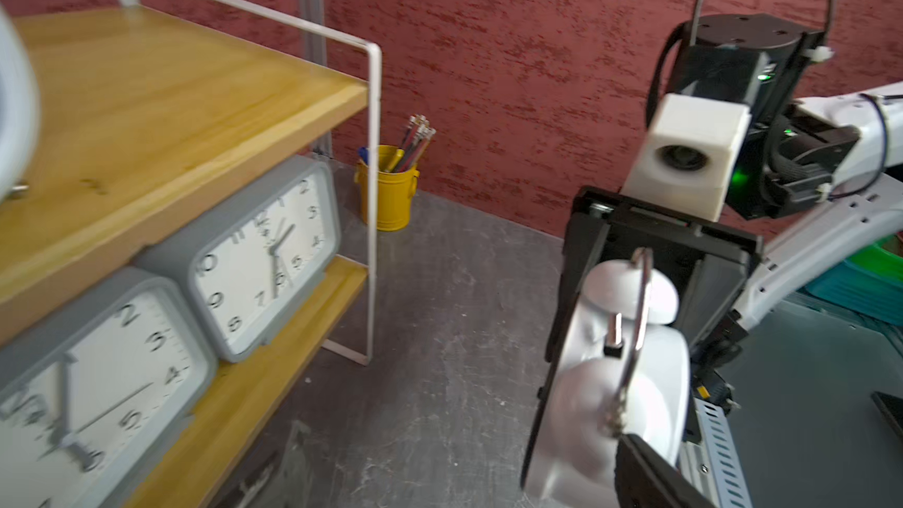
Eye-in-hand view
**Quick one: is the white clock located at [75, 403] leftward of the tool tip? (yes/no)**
yes

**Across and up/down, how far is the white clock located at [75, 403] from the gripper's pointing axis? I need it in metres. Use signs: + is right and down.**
[-0.189, 0.051]

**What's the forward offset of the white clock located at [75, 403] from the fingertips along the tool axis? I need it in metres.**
0.060

